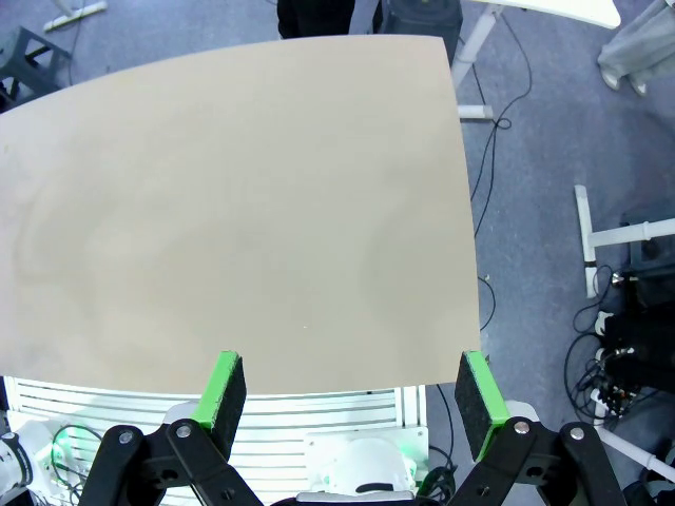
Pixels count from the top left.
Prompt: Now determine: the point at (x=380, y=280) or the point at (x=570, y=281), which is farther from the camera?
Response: The point at (x=570, y=281) is the farther one.

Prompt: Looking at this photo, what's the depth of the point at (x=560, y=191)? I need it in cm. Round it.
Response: I'd say 148 centimetres.

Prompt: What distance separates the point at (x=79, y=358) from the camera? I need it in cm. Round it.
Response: Roughly 57 centimetres.

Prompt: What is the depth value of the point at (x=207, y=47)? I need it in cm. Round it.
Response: 152 centimetres from the camera.

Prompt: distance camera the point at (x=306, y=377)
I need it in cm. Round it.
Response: Its depth is about 57 centimetres.

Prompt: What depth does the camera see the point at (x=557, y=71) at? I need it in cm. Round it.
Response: The camera is 152 centimetres from the point at (x=557, y=71).

